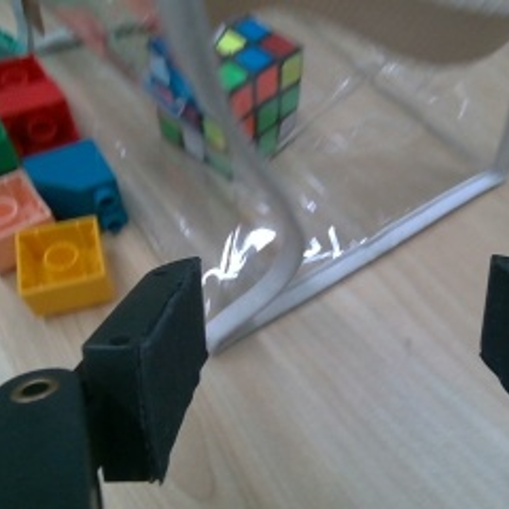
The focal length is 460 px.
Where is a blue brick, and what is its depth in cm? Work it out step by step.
Position in the image: (68, 172)
Opposite edges: (48, 206), (113, 173)
Size in the image = sqrt((113 - 48)**2 + (206 - 173)**2) = 73 px
Real size ~ 3.4 cm
Distance = focal length * real size / size in the image = 460 * 3.4 / 73 = 21.4 cm
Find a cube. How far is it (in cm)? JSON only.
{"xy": [1, 206], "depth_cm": 20.0}
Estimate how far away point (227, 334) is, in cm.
18.7
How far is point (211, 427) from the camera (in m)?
0.176
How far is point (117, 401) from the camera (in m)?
0.066
